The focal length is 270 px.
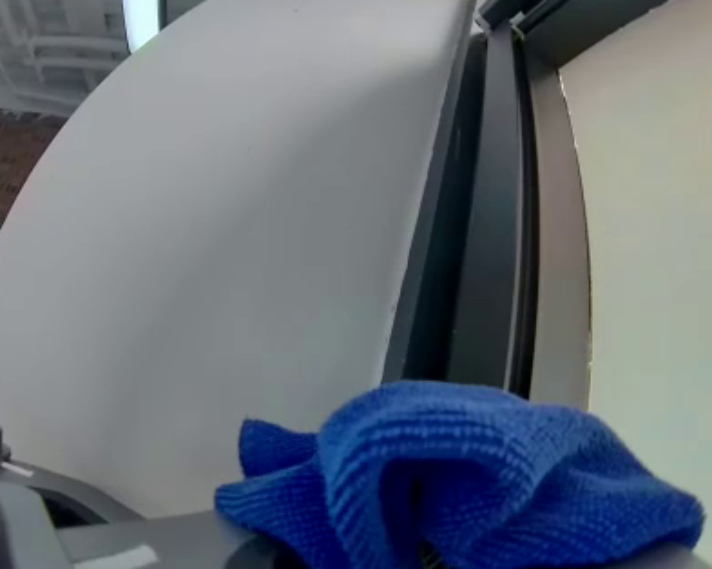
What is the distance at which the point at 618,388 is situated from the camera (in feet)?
0.319

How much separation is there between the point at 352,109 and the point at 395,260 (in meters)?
0.143

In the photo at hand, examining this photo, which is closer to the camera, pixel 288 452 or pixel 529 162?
pixel 288 452

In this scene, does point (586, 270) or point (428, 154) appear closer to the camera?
point (586, 270)

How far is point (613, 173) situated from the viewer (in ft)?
0.486

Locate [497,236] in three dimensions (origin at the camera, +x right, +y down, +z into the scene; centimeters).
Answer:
(7.2, -2.8, 13.2)

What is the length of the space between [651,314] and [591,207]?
0.097 meters

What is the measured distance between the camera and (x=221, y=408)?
0.462ft

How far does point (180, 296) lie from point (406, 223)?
162mm

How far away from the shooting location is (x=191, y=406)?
0.136 metres

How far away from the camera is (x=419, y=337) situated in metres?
0.147

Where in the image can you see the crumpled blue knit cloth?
[453, 479]

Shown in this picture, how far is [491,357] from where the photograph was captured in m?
0.105

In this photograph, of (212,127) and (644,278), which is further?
(212,127)

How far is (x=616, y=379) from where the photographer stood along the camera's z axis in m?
0.100

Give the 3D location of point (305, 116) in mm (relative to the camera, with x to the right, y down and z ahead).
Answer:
(-43, -134, 214)

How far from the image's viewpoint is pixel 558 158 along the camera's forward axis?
0.163 m

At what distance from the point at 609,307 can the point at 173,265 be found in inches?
10.27
